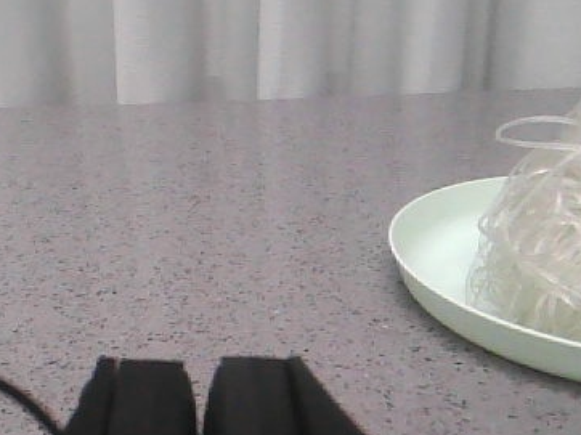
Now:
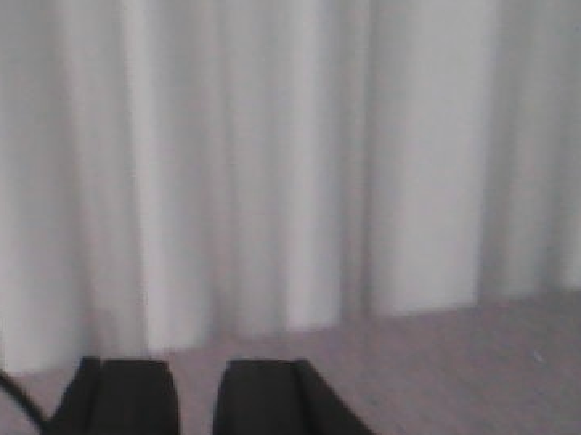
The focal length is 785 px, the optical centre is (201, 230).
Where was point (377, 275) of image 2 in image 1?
[501, 43]
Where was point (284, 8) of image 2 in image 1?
out of view
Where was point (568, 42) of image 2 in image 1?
out of view
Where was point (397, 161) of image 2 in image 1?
out of view
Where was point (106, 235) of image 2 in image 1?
out of view
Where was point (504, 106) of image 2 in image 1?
out of view
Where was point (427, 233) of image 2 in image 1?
out of view
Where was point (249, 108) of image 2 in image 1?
out of view
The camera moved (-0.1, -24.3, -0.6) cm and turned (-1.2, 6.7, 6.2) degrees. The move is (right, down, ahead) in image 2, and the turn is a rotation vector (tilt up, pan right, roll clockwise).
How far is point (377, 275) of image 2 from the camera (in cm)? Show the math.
Same point in image 1: (501, 43)
Lens distortion: small
With the camera's turn undone = (501, 43) rotated by (1.2, -6.7, -6.2) degrees = (380, 7)
Shift in y = 7 - 275 = -268 px
Pixels from centre = 7 - 230 = -223 px
Depth = (focal length * move down - pixels from centre * move ahead) / shift = (785 * (-24.3) - (-223) * (-0.6)) / (-268) = (-19075.5 - 133.8) / (-268) = -19209.3 / (-268) = 71.7 cm
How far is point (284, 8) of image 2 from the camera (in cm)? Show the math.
Same point in image 1: out of view, so can't triangulate
Depth by eye: about 59.9 cm
